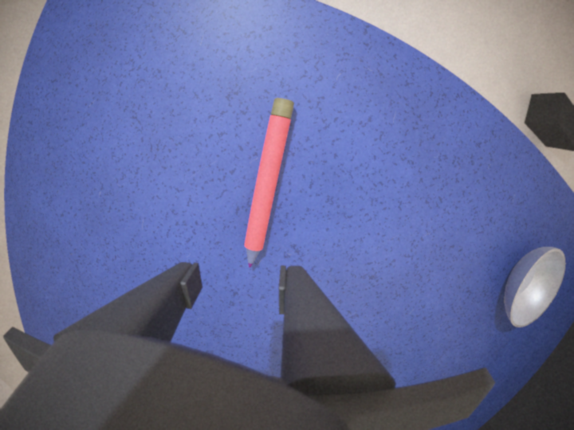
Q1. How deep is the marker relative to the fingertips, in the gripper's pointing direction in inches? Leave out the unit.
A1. 4.2

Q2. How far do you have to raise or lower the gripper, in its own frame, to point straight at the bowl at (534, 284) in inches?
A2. 4.3 down

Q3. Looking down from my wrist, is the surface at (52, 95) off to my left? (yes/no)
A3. yes

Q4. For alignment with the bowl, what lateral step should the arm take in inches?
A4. 13.5 right

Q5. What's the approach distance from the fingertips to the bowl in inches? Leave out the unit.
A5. 4.5

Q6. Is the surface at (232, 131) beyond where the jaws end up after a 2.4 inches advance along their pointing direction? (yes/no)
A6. yes

